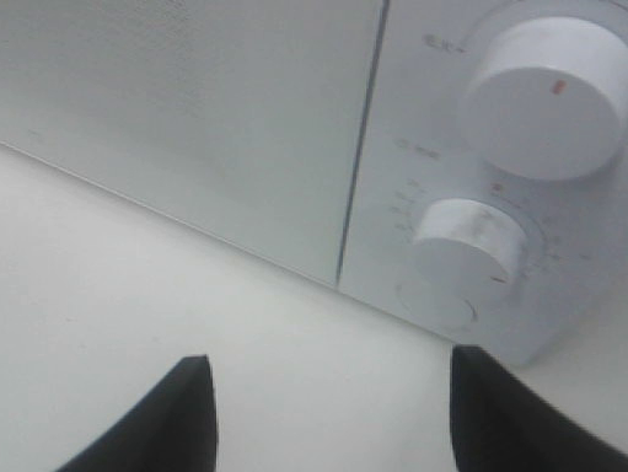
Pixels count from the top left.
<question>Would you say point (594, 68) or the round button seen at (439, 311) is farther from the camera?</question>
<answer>the round button seen at (439, 311)</answer>
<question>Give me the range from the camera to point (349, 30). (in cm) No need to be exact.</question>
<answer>16 centimeters</answer>
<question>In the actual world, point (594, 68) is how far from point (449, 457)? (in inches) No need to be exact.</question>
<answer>8 inches</answer>
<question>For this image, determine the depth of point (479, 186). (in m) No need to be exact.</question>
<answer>0.19 meters</answer>
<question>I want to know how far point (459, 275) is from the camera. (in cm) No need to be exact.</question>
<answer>20 centimeters</answer>
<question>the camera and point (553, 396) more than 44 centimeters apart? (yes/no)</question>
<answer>no</answer>
